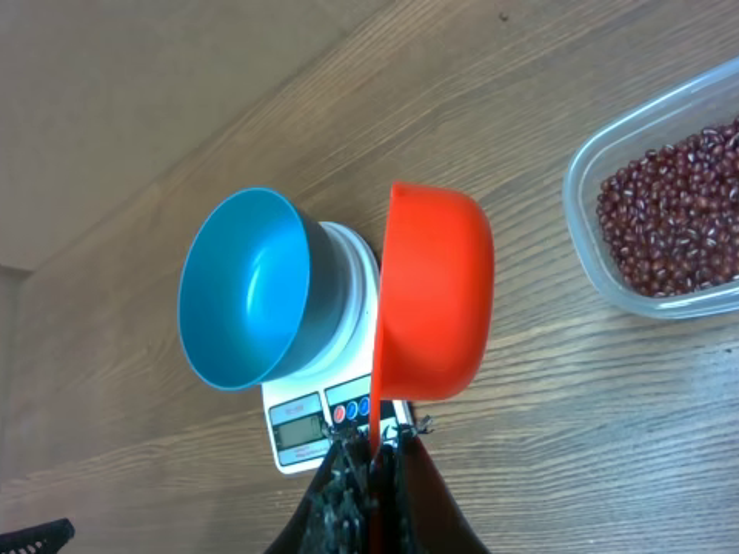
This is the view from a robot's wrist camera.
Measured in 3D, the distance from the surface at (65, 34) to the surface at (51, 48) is 2.6 cm.
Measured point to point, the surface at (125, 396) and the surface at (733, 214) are 70.0 cm apart.
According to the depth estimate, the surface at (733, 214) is 25.6 cm from the camera.
